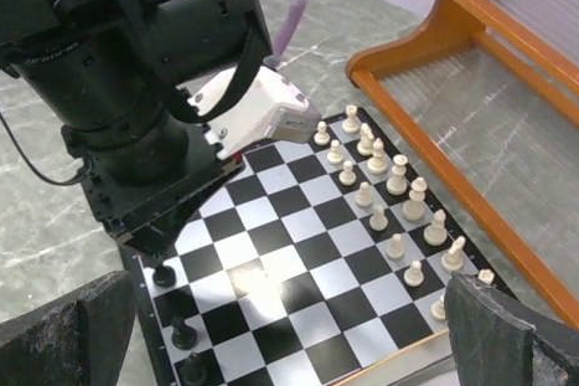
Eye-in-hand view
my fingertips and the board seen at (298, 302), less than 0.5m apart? Yes
